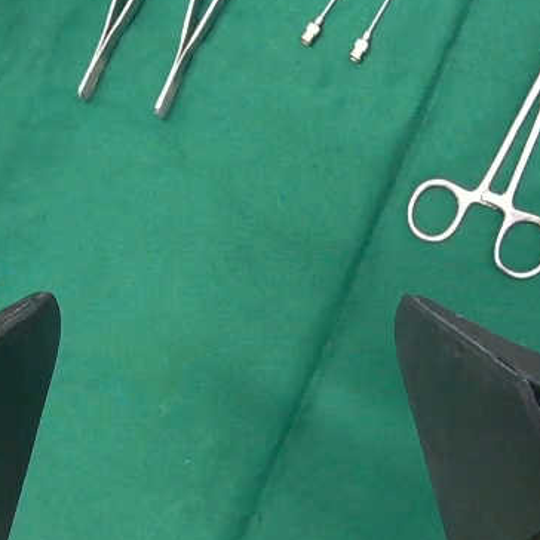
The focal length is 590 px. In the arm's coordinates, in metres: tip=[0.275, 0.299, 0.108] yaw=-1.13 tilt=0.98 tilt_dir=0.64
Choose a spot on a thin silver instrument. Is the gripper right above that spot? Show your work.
Thin silver instrument: pixel (482, 196)
Spot straight below the gripper: (286, 287)
Gap right in the image: about 0.079 m
Gap up in the image: about 0.037 m
Image right, in the arm's axes = (cos(yaw), sin(yaw)) = (cos(-1.13), sin(-1.13)) = (0.427, -0.904)
Image up, in the arm's axes = (-sin(yaw), cos(yaw)) = (0.904, 0.427)
Move = gap right * image right + gap up * image up = 0.079 * (0.427, -0.904) + 0.037 * (0.904, 0.427) = (0.067, -0.056) m
New position = tip + move = (0.275, 0.299) + (0.067, -0.056) = (0.342, 0.243) m
Distance to move = sqrt(0.067^2 + (-0.056)^2) = 0.087 m
Lined up (within 0.02 m)? 0.087 >= 0.02, so no
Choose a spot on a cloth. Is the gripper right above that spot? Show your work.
Cloth: pixel (227, 255)
Spot straight below the gripper: (286, 287)
Gap right in the image: about -0.025 m
Gap up in the image: about 0.014 m
Image right, in the arm's axes = (cos(yaw), sin(yaw)) = (cos(-1.13), sin(-1.13)) = (0.427, -0.904)
Image up, in the arm's axes = (-sin(yaw), cos(yaw)) = (0.904, 0.427)
Move = gap right * image right + gap up * image up = -0.025 * (0.427, -0.904) + 0.014 * (0.904, 0.427) = (0.002, 0.029) m
New position = tip + move = (0.275, 0.299) + (0.002, 0.029) = (0.277, 0.328) m
Distance to move = sqrt(0.002^2 + 0.029^2) = 0.029 m
Lined up (within 0.02 m)? 0.029 >= 0.02, so no
